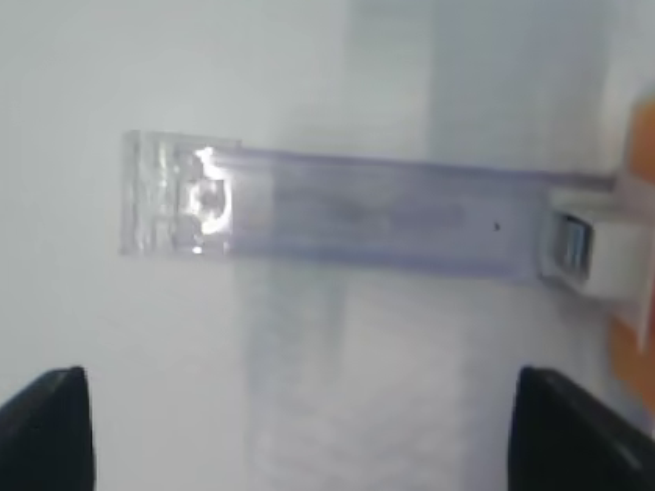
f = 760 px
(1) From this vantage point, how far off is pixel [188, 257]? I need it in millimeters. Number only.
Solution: 253
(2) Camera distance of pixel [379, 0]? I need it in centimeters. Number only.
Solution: 23.6
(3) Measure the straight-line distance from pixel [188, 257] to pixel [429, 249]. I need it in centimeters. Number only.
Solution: 7.9
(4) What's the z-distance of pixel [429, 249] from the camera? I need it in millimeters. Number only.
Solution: 251
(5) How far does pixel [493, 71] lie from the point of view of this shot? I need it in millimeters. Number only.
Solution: 239
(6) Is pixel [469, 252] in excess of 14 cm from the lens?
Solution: Yes.
